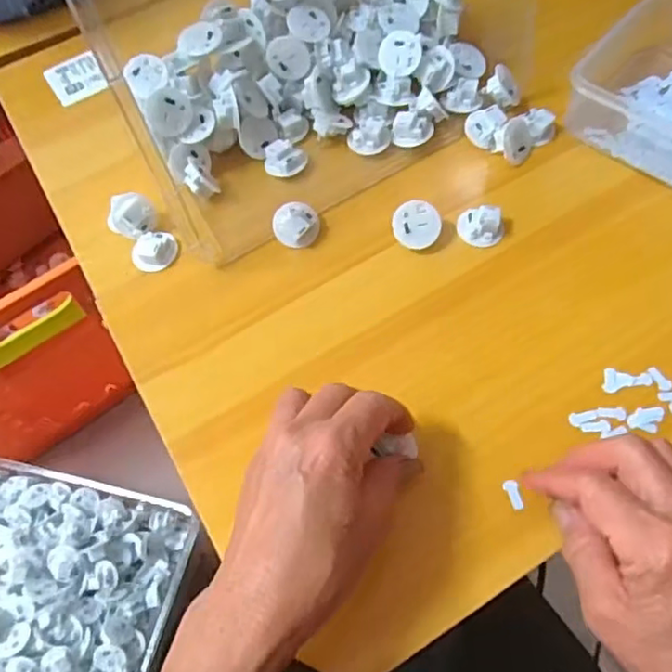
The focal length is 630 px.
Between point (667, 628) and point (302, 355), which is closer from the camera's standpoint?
point (667, 628)

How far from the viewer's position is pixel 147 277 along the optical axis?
1.465 feet

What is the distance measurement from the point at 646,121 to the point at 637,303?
6.41 inches

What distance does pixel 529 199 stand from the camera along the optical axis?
458mm

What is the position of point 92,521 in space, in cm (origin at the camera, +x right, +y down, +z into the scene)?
(-27.9, 21.2, 71.9)

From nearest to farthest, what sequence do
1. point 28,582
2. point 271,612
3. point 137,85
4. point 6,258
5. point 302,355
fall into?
point 271,612 < point 302,355 < point 137,85 < point 28,582 < point 6,258

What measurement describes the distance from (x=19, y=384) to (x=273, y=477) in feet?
2.11

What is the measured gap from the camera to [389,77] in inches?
18.99

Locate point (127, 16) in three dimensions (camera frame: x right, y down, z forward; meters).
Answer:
(-0.234, -0.359, 0.705)

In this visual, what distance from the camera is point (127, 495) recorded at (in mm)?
762

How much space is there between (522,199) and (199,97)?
249 millimetres

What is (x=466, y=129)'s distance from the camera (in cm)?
48.7

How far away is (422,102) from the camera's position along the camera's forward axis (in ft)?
1.57

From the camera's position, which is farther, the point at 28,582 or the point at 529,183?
the point at 28,582

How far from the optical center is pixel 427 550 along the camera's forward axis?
0.35 metres

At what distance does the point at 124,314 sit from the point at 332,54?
25.0cm

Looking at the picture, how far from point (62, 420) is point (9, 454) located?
0.262ft

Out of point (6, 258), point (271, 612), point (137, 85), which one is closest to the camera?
point (271, 612)

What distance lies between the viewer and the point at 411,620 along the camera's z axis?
32.9cm

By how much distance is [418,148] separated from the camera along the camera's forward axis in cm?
48.9

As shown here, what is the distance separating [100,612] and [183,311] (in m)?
0.41

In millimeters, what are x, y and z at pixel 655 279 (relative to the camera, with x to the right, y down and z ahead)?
(213, -37, 419)
